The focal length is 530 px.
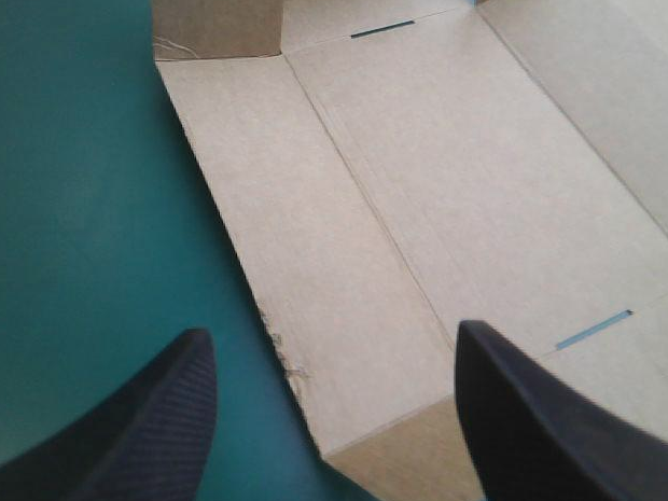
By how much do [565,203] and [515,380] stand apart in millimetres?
306

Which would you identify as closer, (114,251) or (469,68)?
(114,251)

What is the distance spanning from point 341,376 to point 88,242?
0.17 metres

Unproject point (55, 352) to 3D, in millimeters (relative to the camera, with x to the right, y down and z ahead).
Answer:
(-147, 54, 287)

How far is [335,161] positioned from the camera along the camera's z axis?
357 mm

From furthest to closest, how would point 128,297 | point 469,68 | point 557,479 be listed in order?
point 469,68
point 128,297
point 557,479

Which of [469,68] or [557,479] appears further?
[469,68]

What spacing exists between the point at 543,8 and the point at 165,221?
0.36 m

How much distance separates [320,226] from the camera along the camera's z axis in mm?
334

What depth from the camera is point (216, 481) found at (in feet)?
0.89

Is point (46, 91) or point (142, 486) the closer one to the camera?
point (142, 486)

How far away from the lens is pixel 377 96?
1.273ft

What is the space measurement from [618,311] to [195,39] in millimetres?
328

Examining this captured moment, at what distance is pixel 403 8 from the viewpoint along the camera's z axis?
433mm

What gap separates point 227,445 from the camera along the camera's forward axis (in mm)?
277

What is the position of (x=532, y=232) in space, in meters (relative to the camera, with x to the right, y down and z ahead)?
(0.130, -0.012, 0.351)

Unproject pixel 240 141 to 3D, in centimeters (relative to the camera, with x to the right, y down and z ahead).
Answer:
(-6.3, -7.4, 35.6)

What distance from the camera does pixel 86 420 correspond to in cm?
8.3

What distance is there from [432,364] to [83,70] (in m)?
0.31

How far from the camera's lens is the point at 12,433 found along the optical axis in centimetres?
26.9

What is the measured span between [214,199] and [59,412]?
14.1 centimetres

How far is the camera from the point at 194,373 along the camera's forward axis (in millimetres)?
104

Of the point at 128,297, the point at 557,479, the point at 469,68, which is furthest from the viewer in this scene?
the point at 469,68
